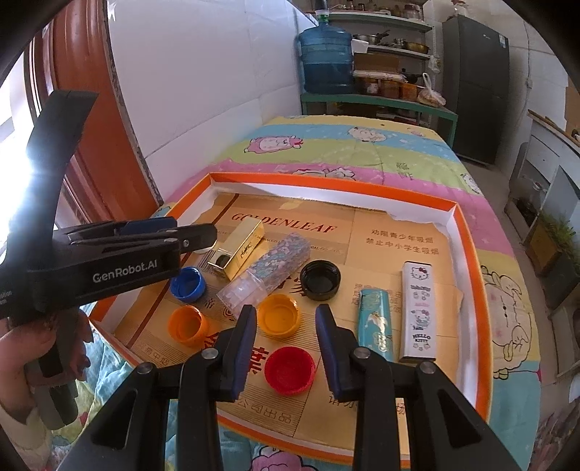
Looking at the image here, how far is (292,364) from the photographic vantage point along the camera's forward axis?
0.128 meters

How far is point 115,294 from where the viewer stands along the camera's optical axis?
76mm

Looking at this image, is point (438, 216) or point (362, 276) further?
point (438, 216)

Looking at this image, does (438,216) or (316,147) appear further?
(316,147)

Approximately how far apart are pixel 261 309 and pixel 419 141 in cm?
49.3

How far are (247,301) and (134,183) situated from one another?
25.5 cm

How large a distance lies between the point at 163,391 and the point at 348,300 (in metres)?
0.135

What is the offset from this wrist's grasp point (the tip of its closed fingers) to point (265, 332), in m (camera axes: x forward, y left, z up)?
(0.016, 0.017, -0.017)

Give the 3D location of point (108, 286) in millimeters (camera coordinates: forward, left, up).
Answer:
(73, 78, -15)

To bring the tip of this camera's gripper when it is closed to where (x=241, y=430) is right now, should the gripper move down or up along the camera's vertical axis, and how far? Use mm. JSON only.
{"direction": "down", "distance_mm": 52}

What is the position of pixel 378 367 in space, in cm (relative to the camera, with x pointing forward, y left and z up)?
(6.7, -3.2, -4.1)

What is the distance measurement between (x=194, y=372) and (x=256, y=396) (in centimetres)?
7.6

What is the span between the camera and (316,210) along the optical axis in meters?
0.238

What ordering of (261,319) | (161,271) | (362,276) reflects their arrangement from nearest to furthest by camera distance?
1. (161,271)
2. (261,319)
3. (362,276)

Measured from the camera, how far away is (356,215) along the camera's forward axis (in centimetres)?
22.6

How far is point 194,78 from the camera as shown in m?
0.292

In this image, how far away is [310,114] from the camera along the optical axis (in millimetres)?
1065

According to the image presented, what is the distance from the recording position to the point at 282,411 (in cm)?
11.3

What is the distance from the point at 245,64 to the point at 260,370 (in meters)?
0.653

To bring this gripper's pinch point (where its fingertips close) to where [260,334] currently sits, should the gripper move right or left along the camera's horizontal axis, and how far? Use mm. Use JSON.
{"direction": "left", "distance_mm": 21}

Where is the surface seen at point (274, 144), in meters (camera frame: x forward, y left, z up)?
(0.406, 0.026, 0.216)

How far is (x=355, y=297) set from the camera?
16.1cm

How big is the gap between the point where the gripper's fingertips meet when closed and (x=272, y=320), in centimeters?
3.0

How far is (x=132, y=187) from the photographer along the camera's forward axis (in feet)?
0.823

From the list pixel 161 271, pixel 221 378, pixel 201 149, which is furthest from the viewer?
pixel 201 149

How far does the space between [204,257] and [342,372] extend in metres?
0.171

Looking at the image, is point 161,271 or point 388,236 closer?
point 161,271
